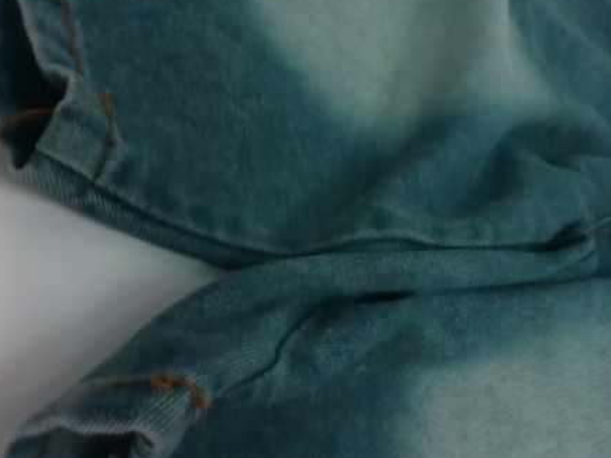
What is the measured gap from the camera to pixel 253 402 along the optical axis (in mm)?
218

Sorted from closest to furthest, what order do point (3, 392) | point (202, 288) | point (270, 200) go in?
point (3, 392)
point (202, 288)
point (270, 200)

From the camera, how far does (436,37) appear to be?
0.341m

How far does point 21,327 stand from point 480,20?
0.239m

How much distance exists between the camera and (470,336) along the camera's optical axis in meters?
0.277

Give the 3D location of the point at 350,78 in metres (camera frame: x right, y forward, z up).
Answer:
(0.016, 0.299, 0.053)

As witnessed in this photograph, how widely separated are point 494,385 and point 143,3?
0.549 feet

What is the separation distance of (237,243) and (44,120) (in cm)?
6.1

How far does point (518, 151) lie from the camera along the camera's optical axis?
1.161ft

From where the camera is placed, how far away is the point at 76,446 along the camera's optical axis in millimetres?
182

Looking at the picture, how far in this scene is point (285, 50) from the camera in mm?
279

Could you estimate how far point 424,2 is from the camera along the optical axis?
34.7cm

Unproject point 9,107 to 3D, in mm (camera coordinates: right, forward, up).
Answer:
(-69, 201, 28)

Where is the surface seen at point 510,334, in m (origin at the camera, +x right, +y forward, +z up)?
(0.069, 0.293, -0.036)

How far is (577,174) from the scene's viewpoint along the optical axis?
14.25 inches

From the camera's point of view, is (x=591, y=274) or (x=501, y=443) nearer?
(x=501, y=443)

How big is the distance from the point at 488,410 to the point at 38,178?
0.556 ft

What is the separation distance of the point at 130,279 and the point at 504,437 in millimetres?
147

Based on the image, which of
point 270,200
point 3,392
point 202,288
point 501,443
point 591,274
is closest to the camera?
point 3,392

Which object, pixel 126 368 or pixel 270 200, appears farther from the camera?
pixel 270 200

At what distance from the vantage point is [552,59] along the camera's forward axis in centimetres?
41.6

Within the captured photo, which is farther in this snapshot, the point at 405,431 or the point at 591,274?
the point at 591,274

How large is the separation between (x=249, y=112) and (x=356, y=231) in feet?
0.159
